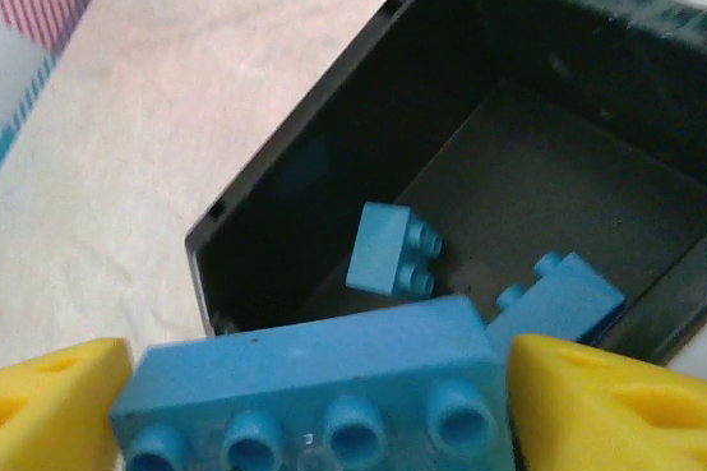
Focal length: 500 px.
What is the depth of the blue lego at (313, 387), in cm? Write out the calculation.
Physical size ≈ 5.9 cm
Edges: (125, 387), (504, 387)
Apparent size = 504 − 125 = 379 px
Depth = focal length × physical size / apparent size = 500 × 5.9 / 379 = 7.8 cm
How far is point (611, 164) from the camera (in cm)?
18.3
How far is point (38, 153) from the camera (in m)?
0.408
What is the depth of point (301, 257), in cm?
20.0
